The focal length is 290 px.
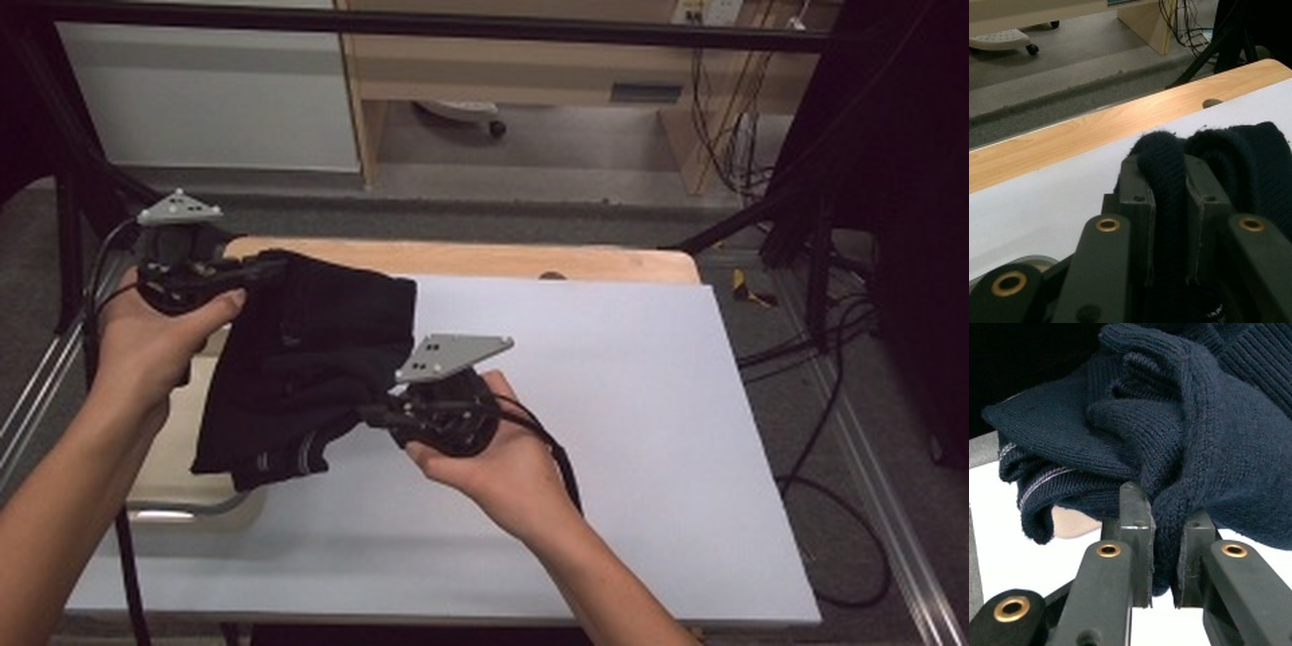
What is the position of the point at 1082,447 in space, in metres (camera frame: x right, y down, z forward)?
(-0.018, -0.014, 0.108)

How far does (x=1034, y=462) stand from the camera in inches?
4.96

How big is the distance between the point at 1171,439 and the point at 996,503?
34.5 cm

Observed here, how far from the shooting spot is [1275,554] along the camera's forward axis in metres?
0.305

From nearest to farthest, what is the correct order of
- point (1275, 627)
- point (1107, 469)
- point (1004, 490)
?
1. point (1275, 627)
2. point (1107, 469)
3. point (1004, 490)

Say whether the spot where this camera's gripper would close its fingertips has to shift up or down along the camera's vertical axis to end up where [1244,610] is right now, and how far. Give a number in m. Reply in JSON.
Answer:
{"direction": "down", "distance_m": 0.018}

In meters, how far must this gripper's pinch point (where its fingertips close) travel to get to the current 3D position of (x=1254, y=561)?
0.050

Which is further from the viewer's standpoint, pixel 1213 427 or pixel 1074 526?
pixel 1074 526

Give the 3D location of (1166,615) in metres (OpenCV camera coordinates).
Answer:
(0.033, 0.121, 0.270)

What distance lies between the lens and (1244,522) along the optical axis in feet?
0.372

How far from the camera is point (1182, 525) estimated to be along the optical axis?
0.276 ft

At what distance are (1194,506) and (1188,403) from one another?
0.032 metres

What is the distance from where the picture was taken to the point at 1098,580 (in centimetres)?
6.3

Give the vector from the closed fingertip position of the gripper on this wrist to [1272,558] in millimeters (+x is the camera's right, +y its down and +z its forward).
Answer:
(138, 71, 189)

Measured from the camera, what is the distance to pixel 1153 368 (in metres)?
0.104

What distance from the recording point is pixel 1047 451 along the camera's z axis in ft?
0.358

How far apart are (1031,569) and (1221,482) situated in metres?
0.276

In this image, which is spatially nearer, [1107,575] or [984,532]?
[1107,575]

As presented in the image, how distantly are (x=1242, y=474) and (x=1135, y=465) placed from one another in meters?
0.035

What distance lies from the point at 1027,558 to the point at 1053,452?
24.7 cm

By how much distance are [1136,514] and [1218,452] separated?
3.0 cm

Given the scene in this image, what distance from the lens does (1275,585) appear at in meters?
0.062

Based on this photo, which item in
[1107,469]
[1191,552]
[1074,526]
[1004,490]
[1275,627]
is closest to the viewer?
[1275,627]

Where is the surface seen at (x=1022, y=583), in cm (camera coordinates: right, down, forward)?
(-11.2, 10.3, 30.2)

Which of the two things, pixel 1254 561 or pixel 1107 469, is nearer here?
pixel 1254 561

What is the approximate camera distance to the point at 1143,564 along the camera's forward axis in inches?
3.20

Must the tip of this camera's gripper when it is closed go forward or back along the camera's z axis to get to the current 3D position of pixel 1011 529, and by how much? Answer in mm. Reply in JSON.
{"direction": "forward", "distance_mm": 237}
